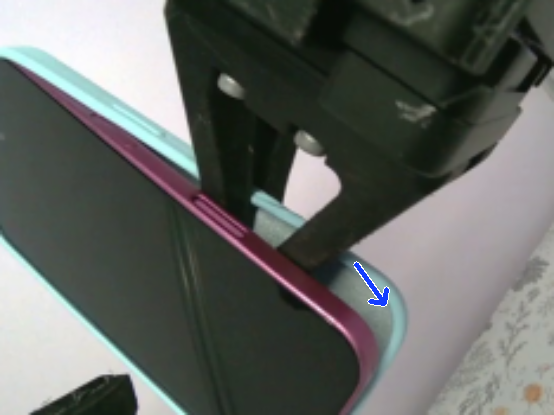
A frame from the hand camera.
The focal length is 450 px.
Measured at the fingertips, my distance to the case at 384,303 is 25 mm.
